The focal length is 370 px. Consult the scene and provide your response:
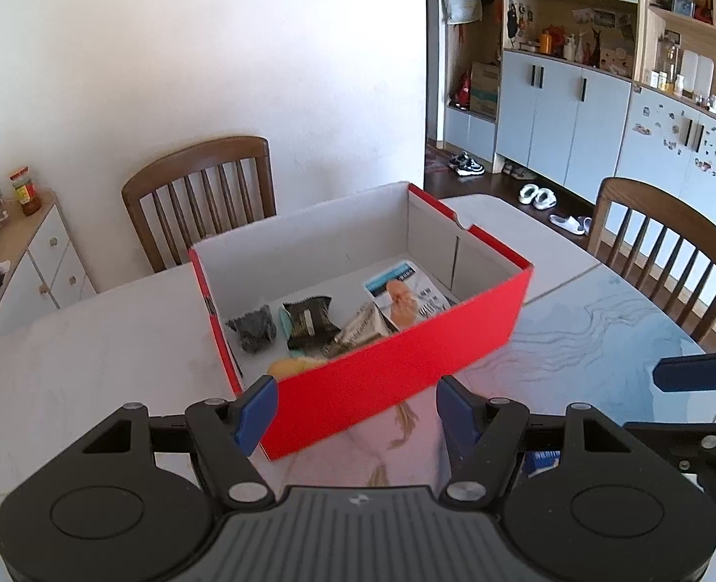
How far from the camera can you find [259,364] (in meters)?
0.378

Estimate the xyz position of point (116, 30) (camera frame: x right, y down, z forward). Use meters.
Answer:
(-0.646, -0.699, 0.648)

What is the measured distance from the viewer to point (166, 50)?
75.9cm

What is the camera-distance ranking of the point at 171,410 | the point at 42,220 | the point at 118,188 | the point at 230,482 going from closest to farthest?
the point at 230,482 → the point at 171,410 → the point at 42,220 → the point at 118,188

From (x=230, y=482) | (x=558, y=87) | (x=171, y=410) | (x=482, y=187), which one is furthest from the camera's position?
(x=482, y=187)

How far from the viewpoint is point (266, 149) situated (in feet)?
3.326

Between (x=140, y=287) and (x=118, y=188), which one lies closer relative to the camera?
(x=140, y=287)

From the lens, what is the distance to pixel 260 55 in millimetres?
894

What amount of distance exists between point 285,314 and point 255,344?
0.053m

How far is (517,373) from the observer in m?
0.355

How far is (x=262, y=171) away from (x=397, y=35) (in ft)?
2.108

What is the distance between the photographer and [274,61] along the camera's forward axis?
92.3 centimetres

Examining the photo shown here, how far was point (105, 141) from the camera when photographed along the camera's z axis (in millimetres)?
819

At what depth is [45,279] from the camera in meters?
0.679

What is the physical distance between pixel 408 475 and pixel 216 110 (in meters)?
1.047

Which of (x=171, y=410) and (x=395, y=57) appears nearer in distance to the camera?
(x=171, y=410)

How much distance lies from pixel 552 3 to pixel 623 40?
24.25 inches

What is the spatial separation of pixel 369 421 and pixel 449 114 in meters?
3.011

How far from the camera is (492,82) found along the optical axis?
7.305 ft

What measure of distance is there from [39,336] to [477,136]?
289.5 cm

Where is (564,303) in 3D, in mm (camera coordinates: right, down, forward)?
(269, 16, 432)

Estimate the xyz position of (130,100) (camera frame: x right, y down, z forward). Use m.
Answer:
(-0.633, -0.533, 0.792)

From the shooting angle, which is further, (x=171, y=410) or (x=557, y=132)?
(x=557, y=132)
